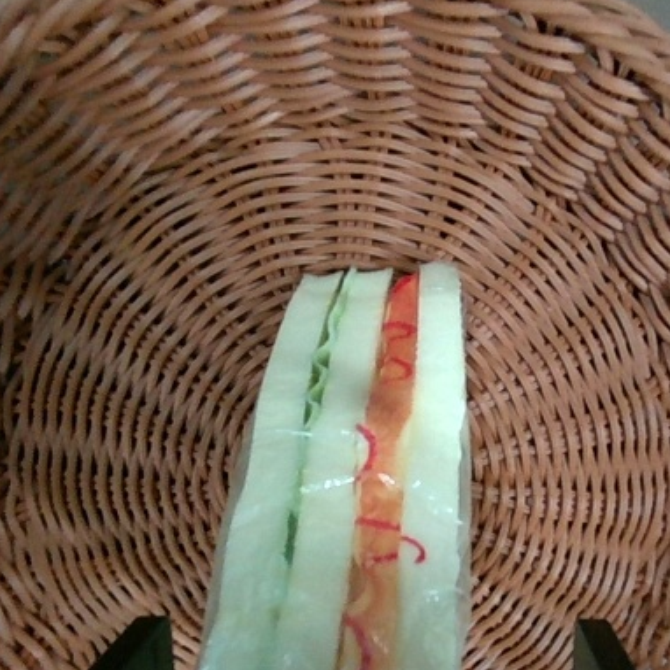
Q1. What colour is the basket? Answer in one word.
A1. Brown

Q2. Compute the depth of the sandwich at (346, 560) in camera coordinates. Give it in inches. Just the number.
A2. 5.5

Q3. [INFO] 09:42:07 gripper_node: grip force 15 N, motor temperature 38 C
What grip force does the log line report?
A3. The log line reports a grip force of 15 N.

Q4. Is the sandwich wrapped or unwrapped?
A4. The sandwich is wrapped in clear plastic.

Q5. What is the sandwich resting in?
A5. The sandwich is resting in a woven basket.

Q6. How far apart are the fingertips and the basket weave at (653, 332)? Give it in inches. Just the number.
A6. 4.9

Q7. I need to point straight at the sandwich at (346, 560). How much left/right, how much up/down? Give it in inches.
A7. 0.2 to the left; 1.0 up

